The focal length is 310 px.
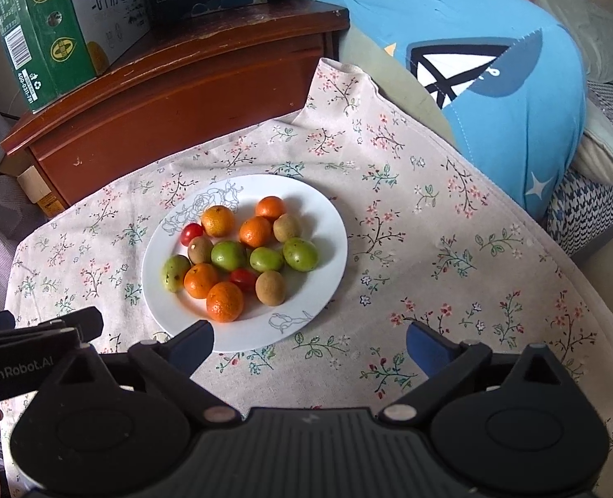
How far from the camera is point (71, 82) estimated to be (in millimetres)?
235

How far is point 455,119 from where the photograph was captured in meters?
0.209

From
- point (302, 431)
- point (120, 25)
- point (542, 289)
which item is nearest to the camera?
point (302, 431)

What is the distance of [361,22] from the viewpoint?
275 millimetres

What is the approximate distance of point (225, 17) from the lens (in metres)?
0.336

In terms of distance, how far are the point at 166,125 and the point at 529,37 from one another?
1.299ft

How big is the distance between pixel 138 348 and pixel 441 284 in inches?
9.53

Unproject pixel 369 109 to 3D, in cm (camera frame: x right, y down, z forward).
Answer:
(7.0, -15.6, 31.3)

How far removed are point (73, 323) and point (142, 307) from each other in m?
0.148

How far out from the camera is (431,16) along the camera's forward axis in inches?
7.10

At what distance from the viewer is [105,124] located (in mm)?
305

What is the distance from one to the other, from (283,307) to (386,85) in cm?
25.0

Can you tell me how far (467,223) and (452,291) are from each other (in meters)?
0.060

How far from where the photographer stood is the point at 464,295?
24.2 centimetres

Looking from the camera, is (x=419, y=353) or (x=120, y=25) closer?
(x=419, y=353)

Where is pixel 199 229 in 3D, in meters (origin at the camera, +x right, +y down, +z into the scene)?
(-0.103, -0.019, 0.284)

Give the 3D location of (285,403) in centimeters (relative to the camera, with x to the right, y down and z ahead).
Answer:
(-1.6, 11.5, 20.8)

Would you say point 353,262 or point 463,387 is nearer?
point 463,387

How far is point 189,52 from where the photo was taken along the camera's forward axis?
0.900ft

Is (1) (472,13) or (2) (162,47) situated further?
(2) (162,47)

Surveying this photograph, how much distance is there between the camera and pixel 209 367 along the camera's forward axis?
22.8 cm

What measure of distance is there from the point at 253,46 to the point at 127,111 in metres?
0.174

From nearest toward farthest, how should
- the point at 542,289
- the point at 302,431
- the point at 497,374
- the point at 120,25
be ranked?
the point at 302,431, the point at 497,374, the point at 542,289, the point at 120,25
